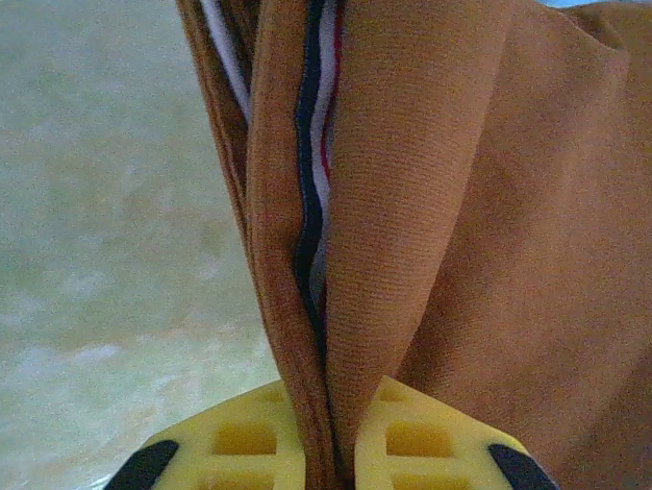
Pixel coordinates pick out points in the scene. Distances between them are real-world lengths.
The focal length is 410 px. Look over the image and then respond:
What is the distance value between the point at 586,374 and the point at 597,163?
0.413ft

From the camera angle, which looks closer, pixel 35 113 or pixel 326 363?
pixel 326 363

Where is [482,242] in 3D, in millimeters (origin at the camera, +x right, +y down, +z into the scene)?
(75, -1, 195)

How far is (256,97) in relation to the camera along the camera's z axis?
0.240 feet

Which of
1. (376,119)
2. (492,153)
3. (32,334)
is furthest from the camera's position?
(492,153)

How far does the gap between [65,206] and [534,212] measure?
22.3 cm

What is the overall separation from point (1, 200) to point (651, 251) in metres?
0.350

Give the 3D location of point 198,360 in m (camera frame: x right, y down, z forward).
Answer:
(-0.064, 0.058, 0.204)

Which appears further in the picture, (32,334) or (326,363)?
(32,334)

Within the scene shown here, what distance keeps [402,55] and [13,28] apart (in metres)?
0.177

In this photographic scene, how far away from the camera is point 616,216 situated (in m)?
0.250

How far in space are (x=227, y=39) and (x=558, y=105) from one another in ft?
0.698

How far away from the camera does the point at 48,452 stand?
0.162 m

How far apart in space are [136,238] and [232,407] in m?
0.138

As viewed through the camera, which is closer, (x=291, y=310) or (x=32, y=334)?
(x=291, y=310)

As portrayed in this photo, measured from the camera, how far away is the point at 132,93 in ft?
0.627

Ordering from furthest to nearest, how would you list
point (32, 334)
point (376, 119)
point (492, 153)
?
point (492, 153) → point (32, 334) → point (376, 119)

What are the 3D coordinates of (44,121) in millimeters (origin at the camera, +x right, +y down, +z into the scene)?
(-117, -51, 168)

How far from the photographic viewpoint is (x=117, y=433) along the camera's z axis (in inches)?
7.02

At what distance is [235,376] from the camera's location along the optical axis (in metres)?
0.216

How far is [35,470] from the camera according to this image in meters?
0.160

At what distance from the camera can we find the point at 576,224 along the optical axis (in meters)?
0.236

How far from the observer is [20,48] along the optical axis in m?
0.165
